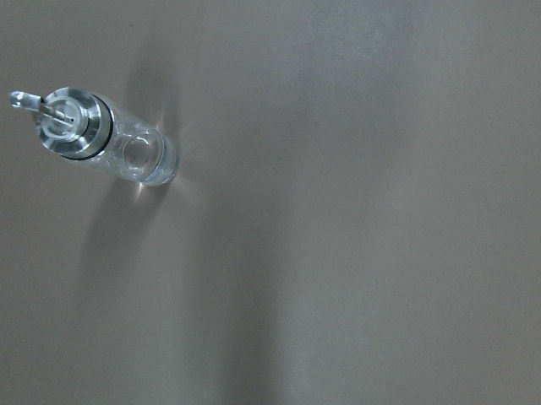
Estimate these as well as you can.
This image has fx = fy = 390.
What's the distance to the surface at [428, 142] from the camera position in millimetres? Digits only. 426
Any idea how far the surface at [200, 301] is from the surface at [428, 142] in millimetres? Digits only. 306
Along the viewing direction, how far away is the surface at [479, 280] in millimetres? Digits only. 416
How far into the scene is the surface at [325, 343], counting from the camera in millimetres? Digits only. 424
What's the distance to the surface at [209, 305] from the camera position in millimetres? Digits only. 434
What's the range from the camera to the surface at [508, 107] in millimetres? Digits only. 422
Give me the depth of the surface at [416, 89]. Measure in millimetres. Digits only. 429
